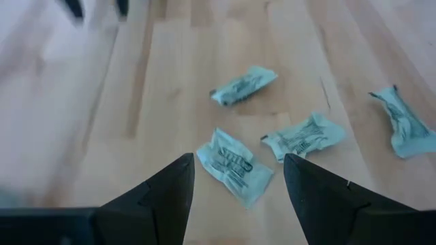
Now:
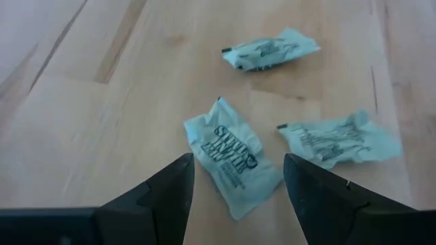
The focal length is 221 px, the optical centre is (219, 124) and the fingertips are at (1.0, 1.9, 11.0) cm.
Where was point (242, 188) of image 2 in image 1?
[246, 186]
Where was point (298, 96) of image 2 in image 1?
[271, 112]
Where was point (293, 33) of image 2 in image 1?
[257, 69]
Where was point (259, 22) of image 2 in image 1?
[231, 64]
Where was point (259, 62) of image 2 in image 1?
[237, 96]
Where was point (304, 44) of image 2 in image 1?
[267, 75]
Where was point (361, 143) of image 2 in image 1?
[321, 135]
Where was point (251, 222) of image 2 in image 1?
[256, 211]
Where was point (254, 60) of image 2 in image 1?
[233, 96]
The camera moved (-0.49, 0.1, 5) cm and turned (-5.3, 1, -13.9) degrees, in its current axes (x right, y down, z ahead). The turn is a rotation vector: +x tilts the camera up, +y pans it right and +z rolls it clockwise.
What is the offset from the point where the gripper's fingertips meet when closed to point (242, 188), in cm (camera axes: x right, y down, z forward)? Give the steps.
In image 1: (246, 186)
Lens distortion: small
Without the rotation = (246, 186) rotated by (5.3, -1, 13.9) degrees = (229, 169)
Shift in y = 169 - 188 = -19 px
Pixels from centre = 169 - 124 = 45 px
Depth = (focal length * move down - pixels from centre * move ahead) / shift = (221 * 0.1 - 45 * 5) / (-19) = (22.1 - 225) / (-19) = -202.9 / (-19) = 10.7 cm
Right of the camera = (x - centre x) * depth / focal length = (242 - 219) * 10.7 / 221 = 1.1 cm
Down from the camera = (y - centre y) * depth / focal length = (188 - 124) * 10.7 / 221 = 3.1 cm
Offset = (right, down, depth) - fingertips = (1.1, 3.1, 10.7) - (1.0, 1.9, 11.0) = (0.1, 1.2, -0.3) cm
Between the fingers? maybe
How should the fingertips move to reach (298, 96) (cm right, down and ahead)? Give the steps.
In image 1: (271, 112)
Lens distortion: small
Without the rotation = (271, 112) rotated by (5.3, -1, 13.9) degrees = (271, 104)
Shift in x = 271 - 298 = -27 px
Pixels from centre = 271 - 219 = 52 px
Depth = (focal length * move right - pixels from centre * move ahead) / shift = (221 * (-0.49) - 52 * 5) / (-27) = (-108.29 - 260) / (-27) = -368.29 / (-27) = 13.6 cm
Right of the camera = (x - centre x) * depth / focal length = (298 - 219) * 13.6 / 221 = 4.9 cm
Down from the camera = (y - centre y) * depth / focal length = (96 - 124) * 13.6 / 221 = -1.7 cm
Offset = (right, down, depth) - fingertips = (4.9, -1.7, 13.6) - (1.0, 1.9, 11.0) = (3.9, -3.6, 2.6) cm
Between the fingers? no
